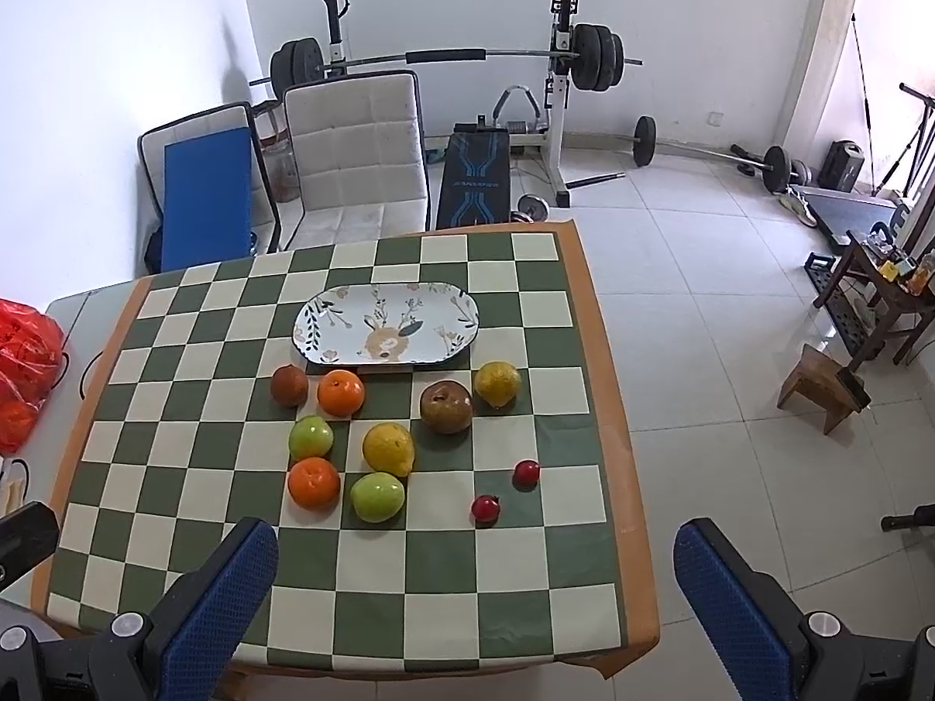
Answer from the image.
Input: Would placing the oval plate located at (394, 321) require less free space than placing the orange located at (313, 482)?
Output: No.
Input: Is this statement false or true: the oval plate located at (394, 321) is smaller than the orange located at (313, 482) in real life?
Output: False.
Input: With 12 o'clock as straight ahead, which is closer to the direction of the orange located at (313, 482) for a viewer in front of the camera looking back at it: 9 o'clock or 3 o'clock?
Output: 3 o'clock.
